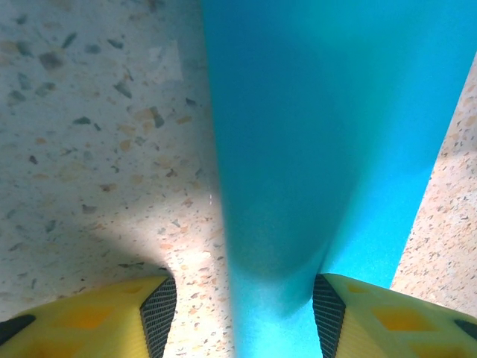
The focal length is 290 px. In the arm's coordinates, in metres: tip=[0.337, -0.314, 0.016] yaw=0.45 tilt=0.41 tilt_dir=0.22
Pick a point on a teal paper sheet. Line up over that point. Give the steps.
Teal paper sheet: pixel (335, 93)
Spot straight below the gripper: (236, 273)
Offset right in the picture ~ 0.028 m
Offset up in the picture ~ 0.058 m
Picture right, in the arm's axes = (cos(yaw), sin(yaw)) = (cos(0.45), sin(0.45)) = (0.900, 0.435)
Picture up, in the arm's axes = (-sin(yaw), cos(yaw)) = (-0.435, 0.900)
Move = offset right * picture right + offset up * picture up = 0.028 * (0.900, 0.435) + 0.058 * (-0.435, 0.900) = (0.000, 0.064) m
New position = tip + move = (0.337, -0.314) + (0.000, 0.064) = (0.337, -0.250) m
Length of the move = sqrt(0.000**2 + 0.064**2) = 0.064 m
Already lined up (within 0.02 m)? 0.064 >= 0.02, so no
